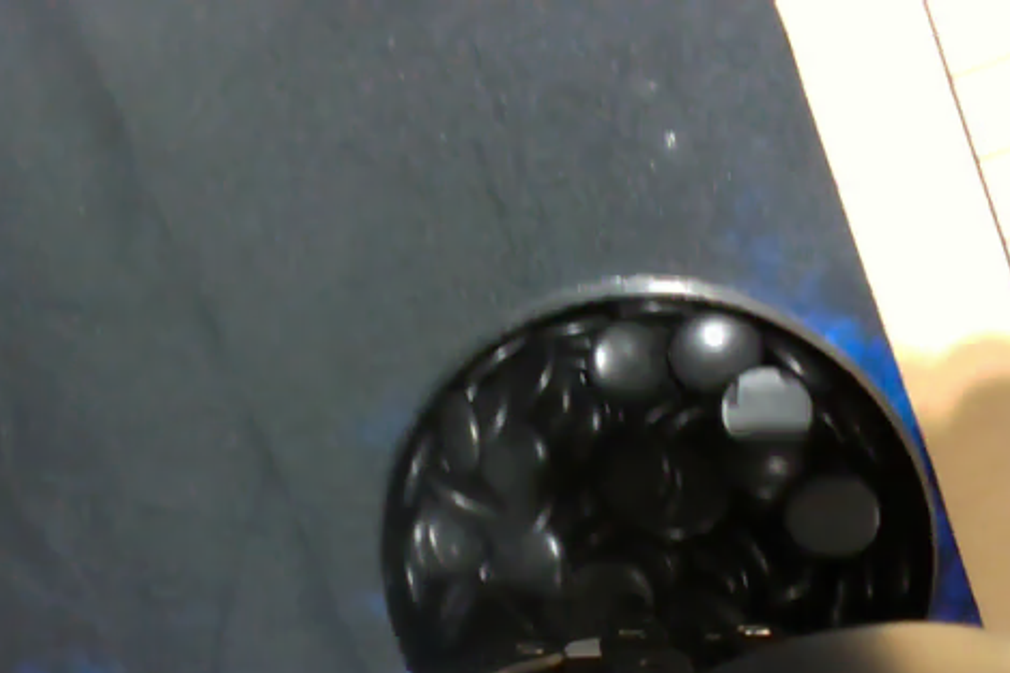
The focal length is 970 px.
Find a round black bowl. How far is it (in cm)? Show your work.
Location: (660, 474)
Edges: (392, 478), (921, 466)
Size in the image = √((921 − 392)² + (478 − 466)²) = 529 px
Real size ≈ 12.2 cm
Distance from the camera = focal length × real size ÷ size in the image = 970 × 12.2 ÷ 529 = 22.4 cm
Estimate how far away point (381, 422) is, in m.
0.284
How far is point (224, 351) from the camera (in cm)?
28.7
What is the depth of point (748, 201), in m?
0.263
